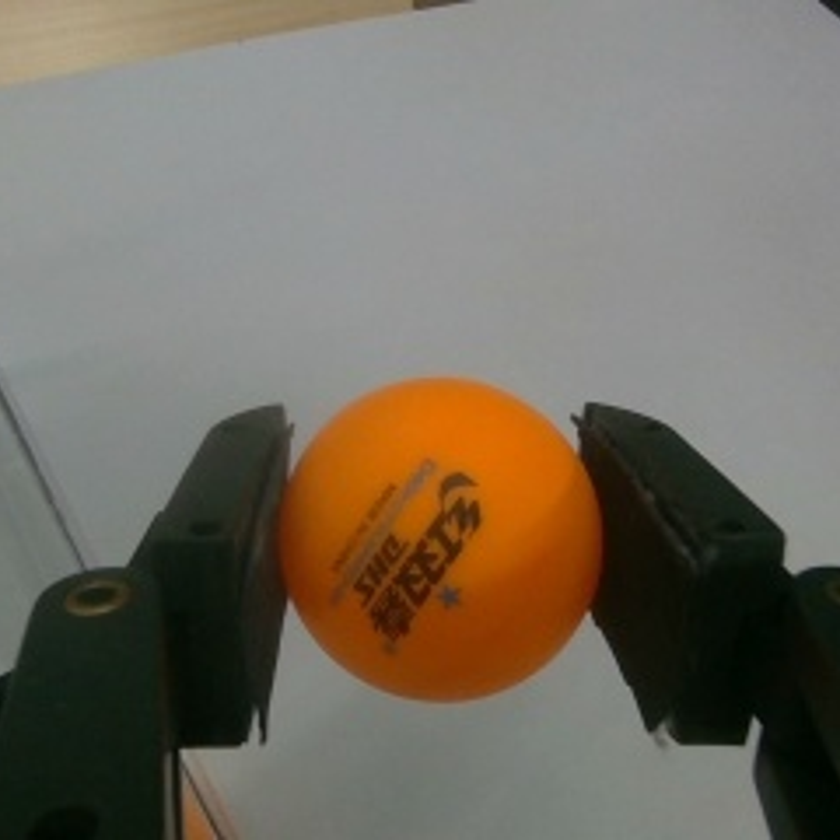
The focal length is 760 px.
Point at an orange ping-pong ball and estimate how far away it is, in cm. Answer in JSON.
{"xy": [435, 533], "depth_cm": 8.1}
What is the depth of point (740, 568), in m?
0.068
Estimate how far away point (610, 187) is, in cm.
34.4
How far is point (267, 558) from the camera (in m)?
0.085
